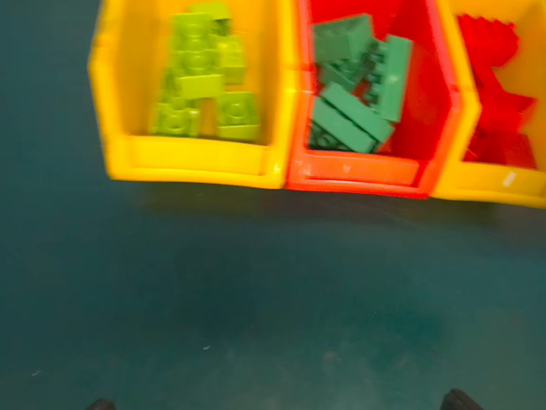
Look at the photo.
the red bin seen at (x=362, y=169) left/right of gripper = Right.
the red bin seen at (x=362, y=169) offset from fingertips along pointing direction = 0.164m.
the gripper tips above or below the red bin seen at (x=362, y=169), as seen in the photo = Below.
